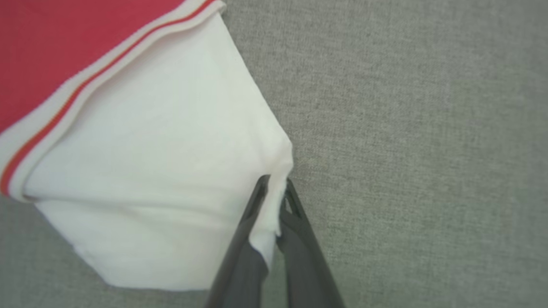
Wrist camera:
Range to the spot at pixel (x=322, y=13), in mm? Roughly 118 mm from the viewpoint.
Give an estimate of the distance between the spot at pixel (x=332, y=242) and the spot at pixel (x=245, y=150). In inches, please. About 2.2 in, straight-line.
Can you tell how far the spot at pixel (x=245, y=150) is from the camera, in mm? It's about 106 mm away.
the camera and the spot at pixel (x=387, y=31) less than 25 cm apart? yes
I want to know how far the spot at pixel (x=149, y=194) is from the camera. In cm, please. I'd say 10.2 cm.
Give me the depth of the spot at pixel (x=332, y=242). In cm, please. Close to 10.5 cm.
